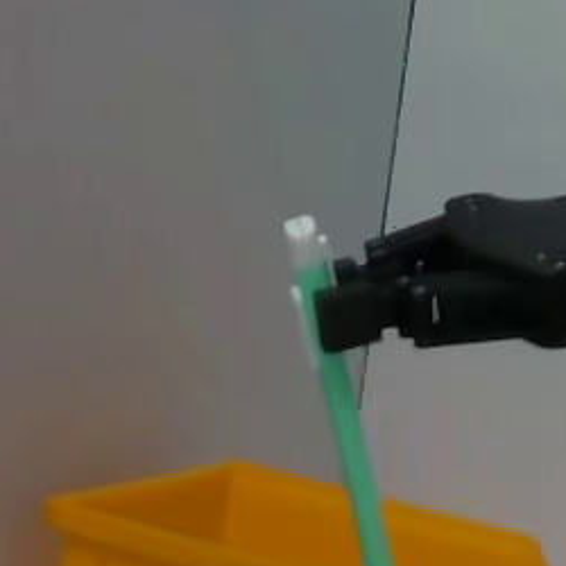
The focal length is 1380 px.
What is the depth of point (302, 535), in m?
0.707
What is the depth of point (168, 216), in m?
0.720
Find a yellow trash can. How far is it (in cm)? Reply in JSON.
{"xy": [268, 535], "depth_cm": 71.6}
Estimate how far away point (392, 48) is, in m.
0.941
